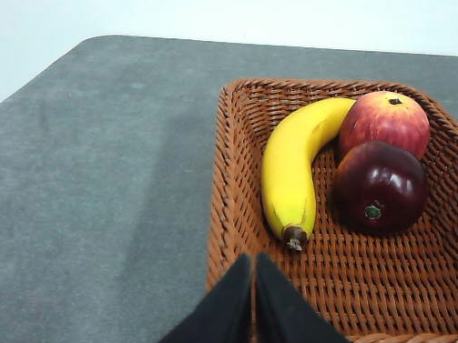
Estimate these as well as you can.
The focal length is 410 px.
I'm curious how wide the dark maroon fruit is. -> about 6.0 cm
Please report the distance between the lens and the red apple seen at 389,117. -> about 31.5 cm
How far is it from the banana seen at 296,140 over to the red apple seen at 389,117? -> about 7.2 cm
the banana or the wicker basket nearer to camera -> the wicker basket
